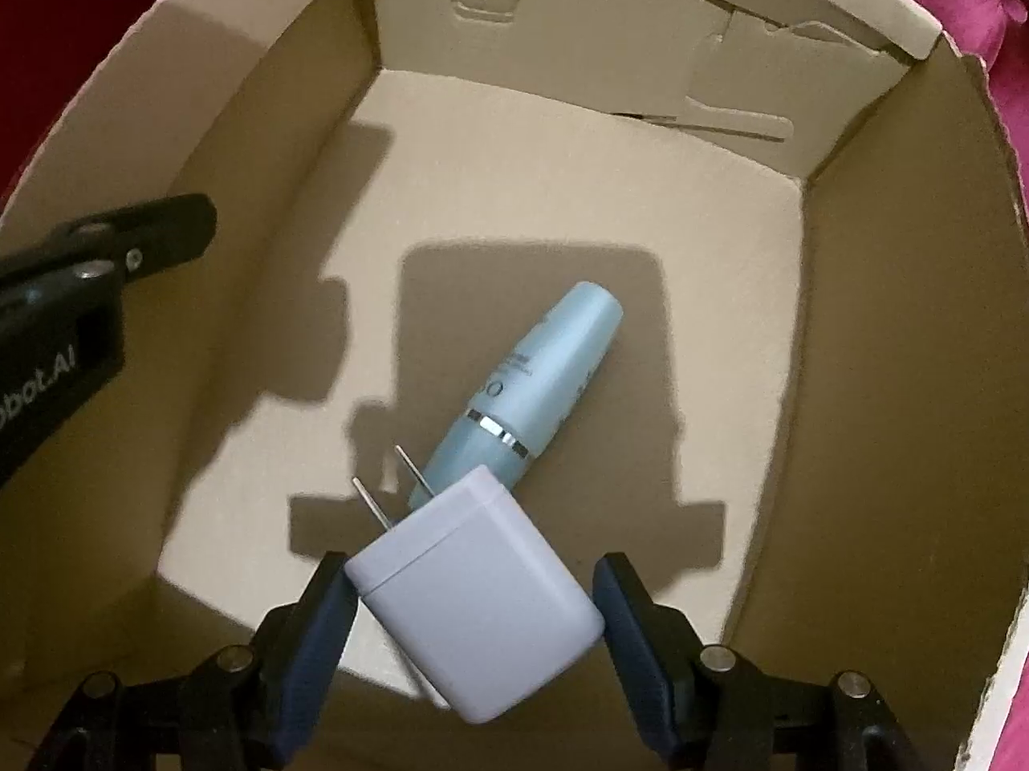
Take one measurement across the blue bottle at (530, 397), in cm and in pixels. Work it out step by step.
Actual size ≈ 2.5 cm
Edge pixels: (493, 370), (563, 422)
Size in pixels = sqrt((563 - 493)^2 + (422 - 370)^2) = 87 px
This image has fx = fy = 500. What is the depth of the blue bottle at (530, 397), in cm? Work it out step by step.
Depth = focal length * actual size / size in pixels = 500 * 2.5 / 87 = 14.4 cm
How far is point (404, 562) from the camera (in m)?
0.102
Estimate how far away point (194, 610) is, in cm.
15.7
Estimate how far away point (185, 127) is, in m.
0.099
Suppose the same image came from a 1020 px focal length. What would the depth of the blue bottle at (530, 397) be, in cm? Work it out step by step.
Depth = focal length * actual size / size in pixels = 1020 * 2.5 / 87 = 29.3 cm
